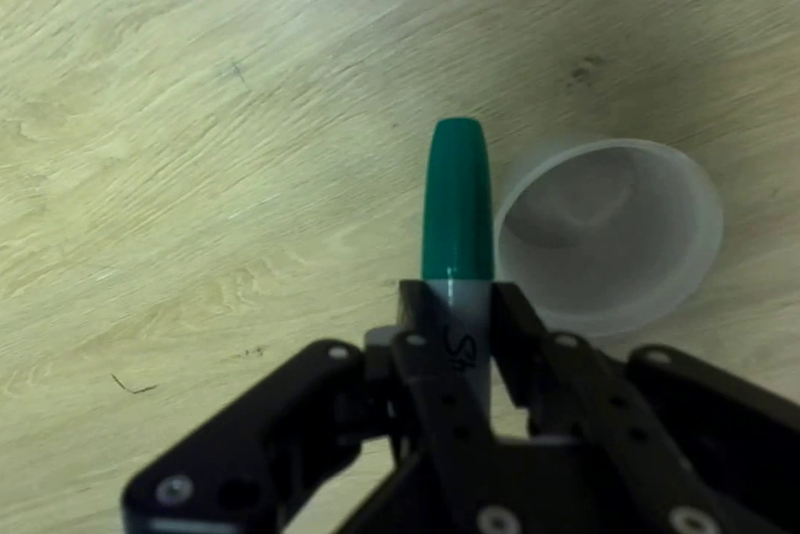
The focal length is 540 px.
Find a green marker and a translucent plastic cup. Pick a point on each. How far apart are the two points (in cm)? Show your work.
Green marker: pixel (455, 232), depth ≈ 16.6 cm
Translucent plastic cup: pixel (610, 221), depth ≈ 36.0 cm
Offset in the image plane ≈ 14.2 cm
Depth offset = 36.0 − 16.6 = 19.4 cm
Distance = √(offset in the image plane² + depth offset²) = √(14.2² + 19.4²) = 24.0 cm
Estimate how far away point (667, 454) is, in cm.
8.4
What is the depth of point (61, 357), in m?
0.461
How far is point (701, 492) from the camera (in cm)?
7.4
